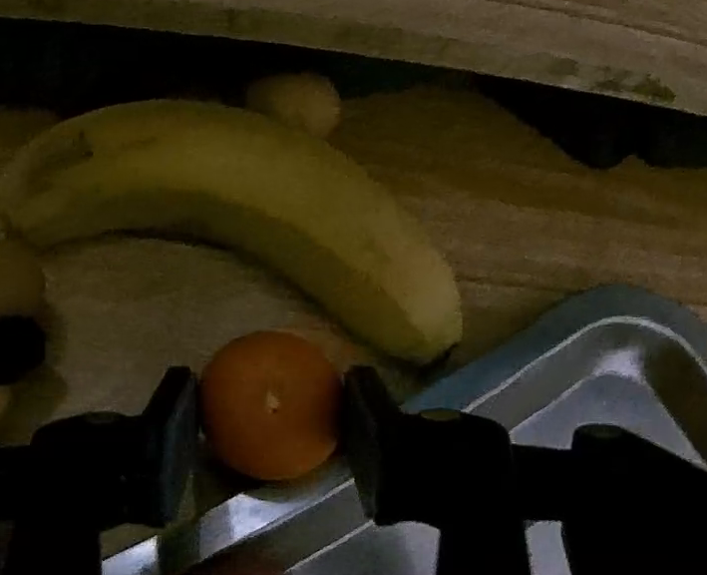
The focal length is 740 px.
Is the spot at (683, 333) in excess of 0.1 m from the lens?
Yes.
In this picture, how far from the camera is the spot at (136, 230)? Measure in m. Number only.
0.209
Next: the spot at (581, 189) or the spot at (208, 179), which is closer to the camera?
spot at (208, 179)
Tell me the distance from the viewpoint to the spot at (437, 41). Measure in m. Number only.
0.173
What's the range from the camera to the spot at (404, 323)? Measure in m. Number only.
0.187
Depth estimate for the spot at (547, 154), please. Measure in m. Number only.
0.242
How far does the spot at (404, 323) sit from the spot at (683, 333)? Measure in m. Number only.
0.085
